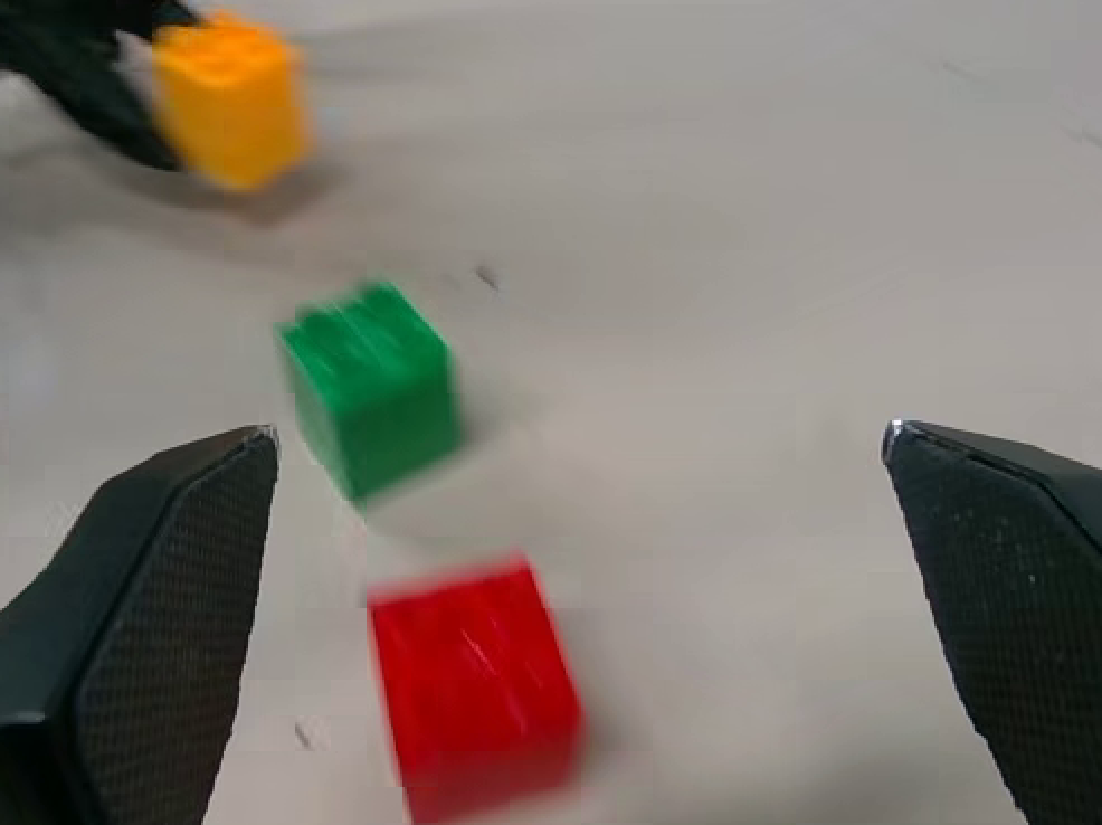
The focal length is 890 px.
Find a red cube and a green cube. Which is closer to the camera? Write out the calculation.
Red cube: pixel (470, 680), depth ≈ 14.8 cm
Green cube: pixel (369, 378), depth ≈ 19.8 cm
Compare the depths: 14.8 < 19.8
Closer: red cube
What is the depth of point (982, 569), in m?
0.08
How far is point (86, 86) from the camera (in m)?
0.28
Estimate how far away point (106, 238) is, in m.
0.29
